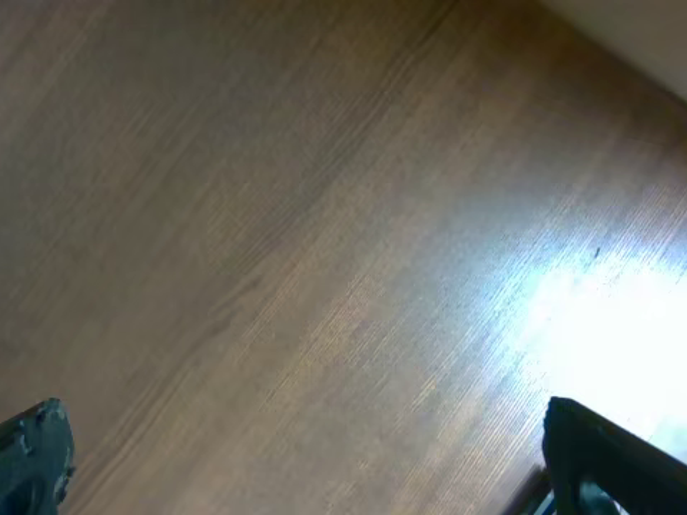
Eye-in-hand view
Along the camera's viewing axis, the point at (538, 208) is 456 mm out.
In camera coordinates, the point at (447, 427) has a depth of 441 mm.
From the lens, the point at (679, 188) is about 467 mm away.
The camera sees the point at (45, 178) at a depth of 417 mm.
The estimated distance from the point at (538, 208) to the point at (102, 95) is 430 mm.
